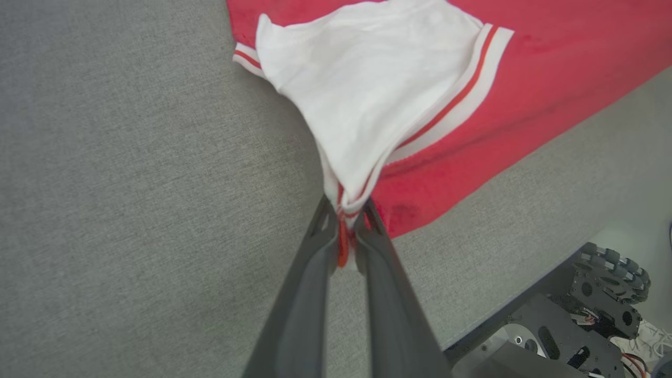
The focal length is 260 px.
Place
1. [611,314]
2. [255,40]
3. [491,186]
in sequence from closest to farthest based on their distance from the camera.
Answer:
[255,40], [491,186], [611,314]

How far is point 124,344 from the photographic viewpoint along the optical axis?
5.55 inches

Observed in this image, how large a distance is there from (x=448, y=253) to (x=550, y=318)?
1.339ft

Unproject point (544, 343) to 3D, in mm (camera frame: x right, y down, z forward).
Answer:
(347, 273, 408)

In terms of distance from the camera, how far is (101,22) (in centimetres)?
16.6

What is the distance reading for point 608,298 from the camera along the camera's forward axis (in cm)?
40.4

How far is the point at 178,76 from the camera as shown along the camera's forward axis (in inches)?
6.59

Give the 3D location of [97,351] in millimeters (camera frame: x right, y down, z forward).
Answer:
(-137, 98, 137)

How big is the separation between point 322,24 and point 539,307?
1.776ft

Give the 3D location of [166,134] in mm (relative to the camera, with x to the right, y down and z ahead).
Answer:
(-108, -29, 160)

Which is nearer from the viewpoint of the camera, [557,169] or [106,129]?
[106,129]

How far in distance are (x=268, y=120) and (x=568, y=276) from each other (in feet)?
1.81

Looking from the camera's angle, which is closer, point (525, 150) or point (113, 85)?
point (113, 85)

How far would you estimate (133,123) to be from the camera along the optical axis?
0.16 meters

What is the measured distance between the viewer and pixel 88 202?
147mm

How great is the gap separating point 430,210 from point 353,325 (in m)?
0.10

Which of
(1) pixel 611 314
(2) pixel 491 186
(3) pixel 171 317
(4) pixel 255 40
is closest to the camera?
(3) pixel 171 317

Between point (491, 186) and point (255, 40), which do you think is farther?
point (491, 186)

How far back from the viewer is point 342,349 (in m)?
0.17

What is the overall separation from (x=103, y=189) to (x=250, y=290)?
0.11 meters

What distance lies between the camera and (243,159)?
0.17 metres

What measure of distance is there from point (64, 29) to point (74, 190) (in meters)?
0.11

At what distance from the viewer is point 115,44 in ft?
0.54
